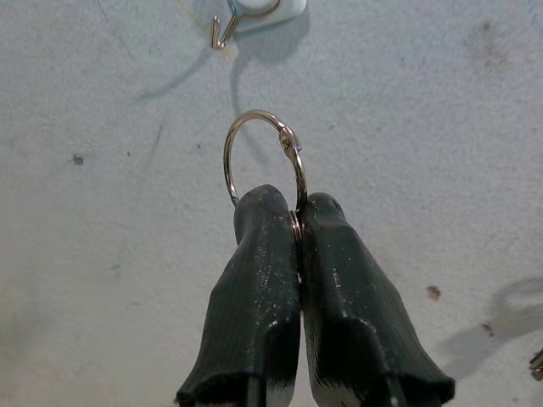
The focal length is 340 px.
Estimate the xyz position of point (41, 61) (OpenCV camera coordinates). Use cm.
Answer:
(-14.1, -8.5, 21.0)

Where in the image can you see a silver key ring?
[264,162]

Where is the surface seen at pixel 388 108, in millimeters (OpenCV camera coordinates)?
(55, -43, 160)

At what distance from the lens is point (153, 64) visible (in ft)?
0.619

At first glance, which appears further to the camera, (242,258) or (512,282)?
(512,282)

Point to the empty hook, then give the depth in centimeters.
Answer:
(228, 27), 16.9 centimeters

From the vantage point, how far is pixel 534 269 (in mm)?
162

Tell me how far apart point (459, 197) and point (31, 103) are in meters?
0.260

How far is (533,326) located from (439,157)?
97mm

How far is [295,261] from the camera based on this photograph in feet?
0.237

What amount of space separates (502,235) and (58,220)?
0.912 feet

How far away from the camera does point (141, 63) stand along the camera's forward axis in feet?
0.625

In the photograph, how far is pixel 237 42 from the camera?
170mm

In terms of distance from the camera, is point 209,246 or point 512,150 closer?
point 512,150

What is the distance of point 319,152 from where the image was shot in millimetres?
177

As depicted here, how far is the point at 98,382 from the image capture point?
0.961 ft

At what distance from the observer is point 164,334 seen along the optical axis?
0.825 feet

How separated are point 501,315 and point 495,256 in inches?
1.30

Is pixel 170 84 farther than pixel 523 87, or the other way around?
pixel 170 84
